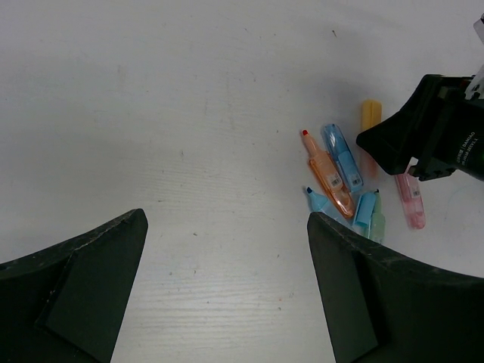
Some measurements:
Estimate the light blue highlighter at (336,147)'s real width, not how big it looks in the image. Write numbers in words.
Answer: Two centimetres
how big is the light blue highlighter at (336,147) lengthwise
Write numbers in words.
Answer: Nine centimetres
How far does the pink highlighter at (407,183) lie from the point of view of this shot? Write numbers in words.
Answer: Thirty-eight centimetres
